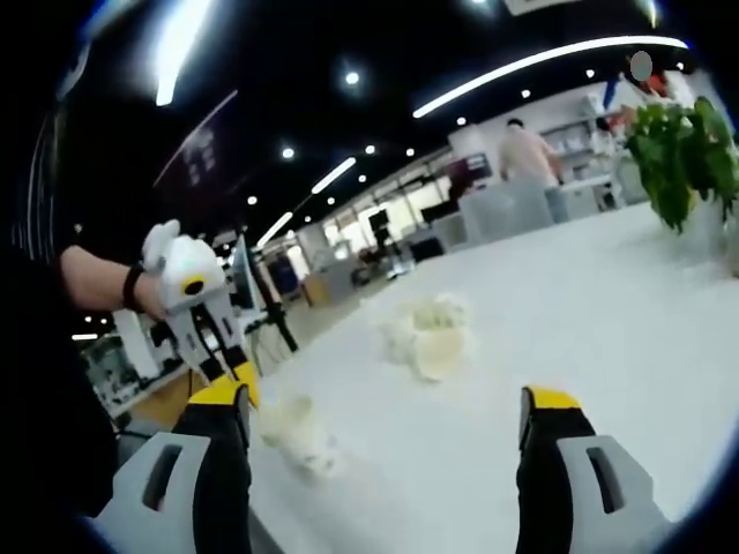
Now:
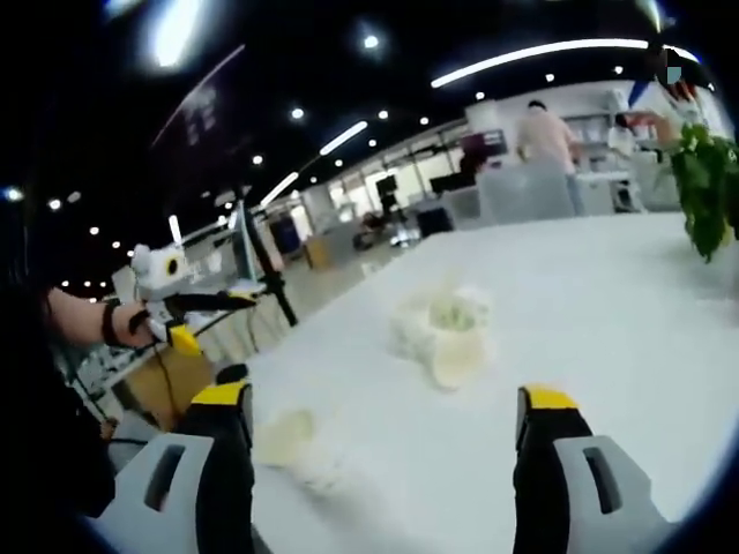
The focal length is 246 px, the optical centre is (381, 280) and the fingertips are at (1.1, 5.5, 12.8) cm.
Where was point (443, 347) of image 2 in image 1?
[425, 344]
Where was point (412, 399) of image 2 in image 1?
[401, 393]
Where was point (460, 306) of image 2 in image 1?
[439, 311]
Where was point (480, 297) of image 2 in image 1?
[458, 300]
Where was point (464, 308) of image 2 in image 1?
[443, 312]
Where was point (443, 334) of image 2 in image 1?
[424, 333]
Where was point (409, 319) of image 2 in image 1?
[395, 325]
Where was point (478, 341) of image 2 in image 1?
[458, 338]
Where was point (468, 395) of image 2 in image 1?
[452, 385]
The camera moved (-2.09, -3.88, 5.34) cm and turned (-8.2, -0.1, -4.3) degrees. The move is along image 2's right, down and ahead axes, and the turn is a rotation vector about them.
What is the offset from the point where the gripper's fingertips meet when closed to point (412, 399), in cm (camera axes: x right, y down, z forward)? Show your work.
In image 1: (401, 393)
Lens distortion: small
With the camera's turn undone = (401, 393) rotated by (8.2, 0.1, 4.3) degrees = (394, 354)
Shift in y = 354 - 399 = -45 px
Pixels from centre = 354 - 280 = 74 px
Depth = (focal length × move down - pixels from centre × move ahead) / shift = (246 × (-3.88) - 74 × 5.34) / (-45) = (-954.48 - 395.16) / (-45) = -1349.64 / (-45) = 30.0 cm
Right of the camera ≈ 4.1 cm
Down from the camera ≈ 16.0 cm
From the fingertips = (right, down, depth) - fingertips = (4.1, 16.0, 30.0) - (1.1, 5.5, 12.8) = (3.0, 10.5, 17.2) cm
Would the fingertips close on that exact spot? no
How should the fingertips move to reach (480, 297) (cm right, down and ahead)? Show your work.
In image 1: (458, 300)
Lens distortion: small
With the camera's turn undone = (458, 300) rotated by (8.2, 0.1, 4.3) degrees = (458, 270)
Shift in y = 270 - 297 = -27 px
Pixels from centre = 270 - 280 = -10 px
Depth = (focal length × move down - pixels from centre × move ahead) / shift = (246 × (-3.88) - (-10) × 5.34) / (-27) = (-954.48 - (-53.4)) / (-27) = -901.08 / (-27) = 33.4 cm
Right of the camera ≈ 14.3 cm
Down from the camera ≈ 2.4 cm
From the fingertips = (right, down, depth) - fingertips = (14.3, 2.4, 33.4) - (1.1, 5.5, 12.8) = (13.2, -3.1, 20.6) cm
Would the fingertips close on that exact spot? no
